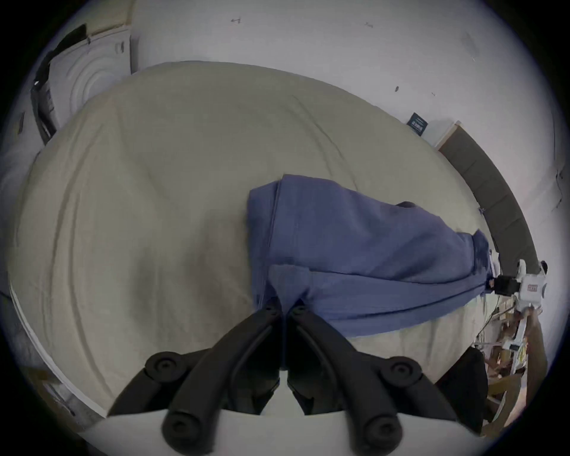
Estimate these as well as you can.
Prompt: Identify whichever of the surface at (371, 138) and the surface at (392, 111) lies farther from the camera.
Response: the surface at (392, 111)

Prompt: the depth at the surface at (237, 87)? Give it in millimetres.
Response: 292 mm

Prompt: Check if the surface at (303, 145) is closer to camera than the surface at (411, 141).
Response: yep

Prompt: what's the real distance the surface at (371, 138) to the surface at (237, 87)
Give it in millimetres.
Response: 338 mm

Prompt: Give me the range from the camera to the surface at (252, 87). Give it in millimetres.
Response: 307 mm

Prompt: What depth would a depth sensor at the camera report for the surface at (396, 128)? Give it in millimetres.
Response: 522 mm

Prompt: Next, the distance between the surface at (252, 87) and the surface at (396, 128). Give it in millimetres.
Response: 590 mm

